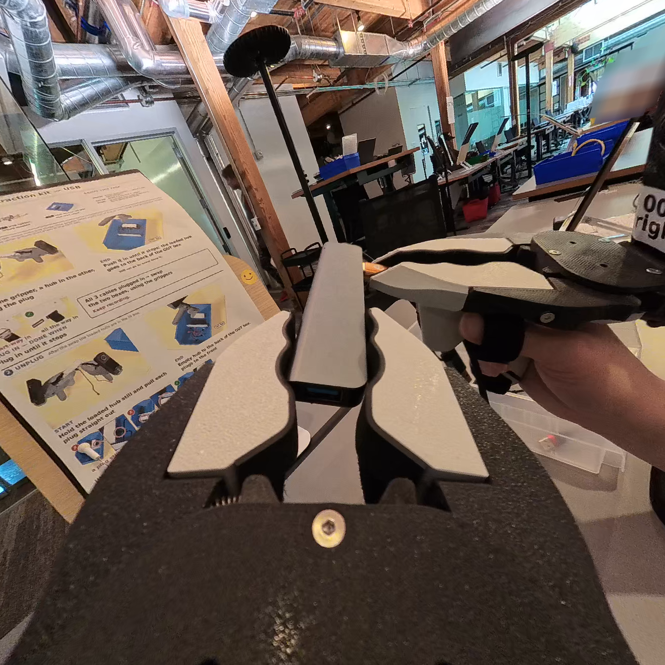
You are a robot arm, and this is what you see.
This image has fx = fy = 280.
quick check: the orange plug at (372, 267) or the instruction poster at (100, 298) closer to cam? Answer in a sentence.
Comparing the orange plug at (372, 267) and the instruction poster at (100, 298), the smaller distance from the camera belongs to the orange plug.
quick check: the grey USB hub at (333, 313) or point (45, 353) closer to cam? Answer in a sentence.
Comparing the grey USB hub at (333, 313) and point (45, 353), the smaller distance from the camera belongs to the grey USB hub at (333, 313).
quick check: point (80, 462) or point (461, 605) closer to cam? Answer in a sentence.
Comparing point (80, 462) and point (461, 605), the smaller distance from the camera belongs to point (461, 605).
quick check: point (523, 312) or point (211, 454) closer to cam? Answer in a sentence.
Comparing point (523, 312) and point (211, 454), the smaller distance from the camera belongs to point (211, 454).
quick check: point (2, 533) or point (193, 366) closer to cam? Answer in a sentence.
Comparing point (2, 533) and point (193, 366), the smaller distance from the camera belongs to point (193, 366).
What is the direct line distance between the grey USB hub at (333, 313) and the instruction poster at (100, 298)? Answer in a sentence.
The estimated distance from the instruction poster at (100, 298) to the grey USB hub at (333, 313) is 0.358 m.
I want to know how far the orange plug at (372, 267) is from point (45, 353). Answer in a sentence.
The 3D distance between the orange plug at (372, 267) and point (45, 353) comes to 0.367 m.
